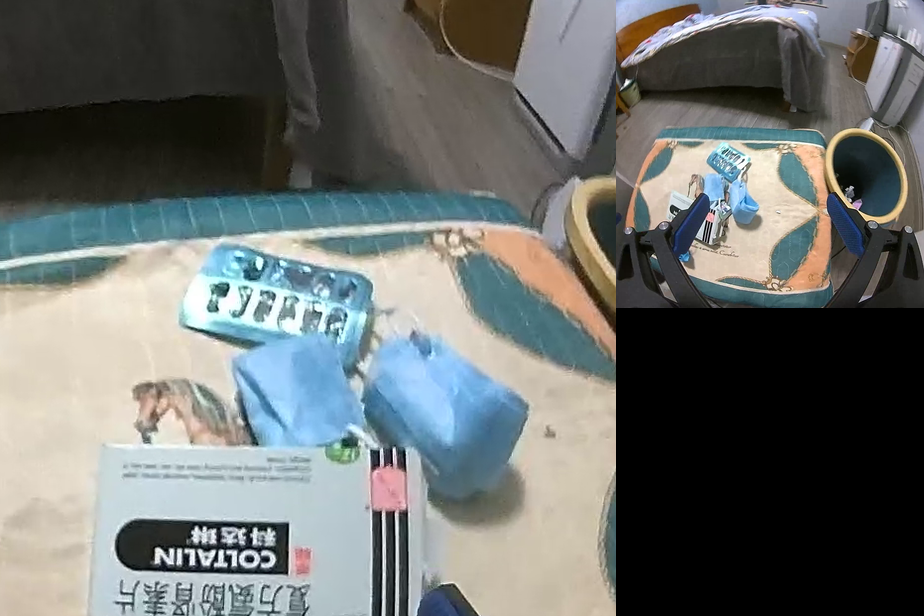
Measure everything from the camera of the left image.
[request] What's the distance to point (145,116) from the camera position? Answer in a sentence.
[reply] The range from the camera to point (145,116) is 99.7 cm.
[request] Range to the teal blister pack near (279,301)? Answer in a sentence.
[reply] From the lens, the teal blister pack near (279,301) is about 33.6 cm away.
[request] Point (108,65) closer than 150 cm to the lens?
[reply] Yes
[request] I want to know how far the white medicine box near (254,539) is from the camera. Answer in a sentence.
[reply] From where the picture was taken, the white medicine box near (254,539) is about 21.2 cm away.
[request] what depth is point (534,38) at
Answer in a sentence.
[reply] The camera is separated from point (534,38) by 121.9 cm.
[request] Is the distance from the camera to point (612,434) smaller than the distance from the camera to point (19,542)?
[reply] No
